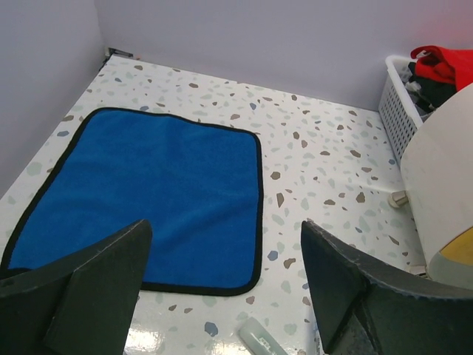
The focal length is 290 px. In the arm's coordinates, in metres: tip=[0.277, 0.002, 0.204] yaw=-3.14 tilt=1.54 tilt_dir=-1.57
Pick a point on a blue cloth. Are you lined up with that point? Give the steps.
Blue cloth: pixel (181, 174)
Spot straight below the gripper: (200, 325)
Error right in the image ≈ -0.045 m
Error up in the image ≈ 0.196 m
Image right, in the arm's axes = (cos(yaw), sin(yaw)) = (cos(-3.14), sin(-3.14)) = (-1.000, -0.002)
Image up, in the arm's axes = (-sin(yaw), cos(yaw)) = (0.002, -1.000)
Move = error right × image right + error up × image up = -0.045 × (-1.000, -0.002) + 0.196 × (0.002, -1.000) = (0.045, -0.196) m
New position = tip + move = (0.277, 0.002) + (0.045, -0.196) = (0.322, -0.194) m
Length of the move = √(0.045² + (-0.196)²) = 0.201 m
Lined up (within 0.02 m)? 0.201 ≥ 0.02, so no
